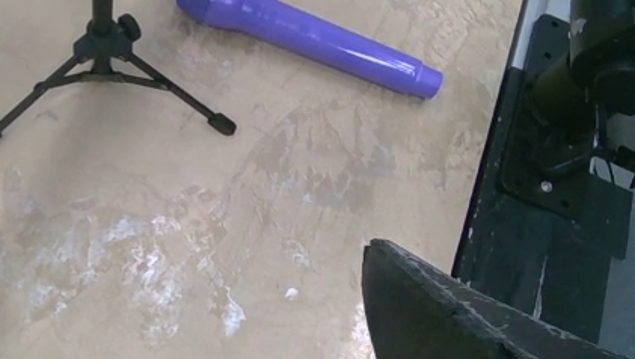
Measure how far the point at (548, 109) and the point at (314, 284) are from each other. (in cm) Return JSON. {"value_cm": 24.9}
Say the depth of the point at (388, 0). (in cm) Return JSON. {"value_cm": 62.2}
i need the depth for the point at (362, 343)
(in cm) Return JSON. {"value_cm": 48.6}
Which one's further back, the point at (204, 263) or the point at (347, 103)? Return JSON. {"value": "point at (347, 103)"}
